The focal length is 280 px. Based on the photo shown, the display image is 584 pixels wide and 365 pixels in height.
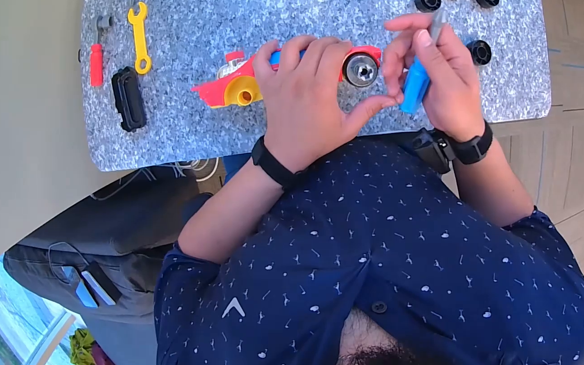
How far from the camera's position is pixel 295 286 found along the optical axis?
0.22m

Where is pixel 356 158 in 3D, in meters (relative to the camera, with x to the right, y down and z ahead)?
(0.086, -0.032, 0.359)

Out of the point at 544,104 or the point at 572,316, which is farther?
the point at 544,104

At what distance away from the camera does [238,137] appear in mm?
444

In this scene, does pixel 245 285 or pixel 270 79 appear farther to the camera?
pixel 270 79

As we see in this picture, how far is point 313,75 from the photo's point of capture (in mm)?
272

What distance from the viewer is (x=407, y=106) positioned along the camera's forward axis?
0.953 ft

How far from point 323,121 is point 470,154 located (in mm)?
172

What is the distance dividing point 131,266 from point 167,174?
66.3 cm

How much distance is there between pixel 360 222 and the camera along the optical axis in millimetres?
260

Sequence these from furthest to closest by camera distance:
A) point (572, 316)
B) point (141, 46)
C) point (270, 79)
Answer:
point (141, 46) > point (270, 79) > point (572, 316)

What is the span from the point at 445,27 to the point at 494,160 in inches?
7.09

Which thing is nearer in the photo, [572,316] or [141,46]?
[572,316]

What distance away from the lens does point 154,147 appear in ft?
1.49

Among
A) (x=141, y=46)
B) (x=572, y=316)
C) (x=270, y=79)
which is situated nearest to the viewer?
(x=572, y=316)

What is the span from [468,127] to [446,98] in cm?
4.6

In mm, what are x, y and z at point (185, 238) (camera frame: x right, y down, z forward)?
(-153, 81, 366)

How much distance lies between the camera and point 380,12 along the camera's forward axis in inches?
14.42

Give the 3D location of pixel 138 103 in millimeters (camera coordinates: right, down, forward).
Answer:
(-274, -126, 416)

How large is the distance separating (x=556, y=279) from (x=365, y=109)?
0.917ft

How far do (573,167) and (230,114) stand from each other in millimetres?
1953

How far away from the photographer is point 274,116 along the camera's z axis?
0.30 metres

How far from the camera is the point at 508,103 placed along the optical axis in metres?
0.40
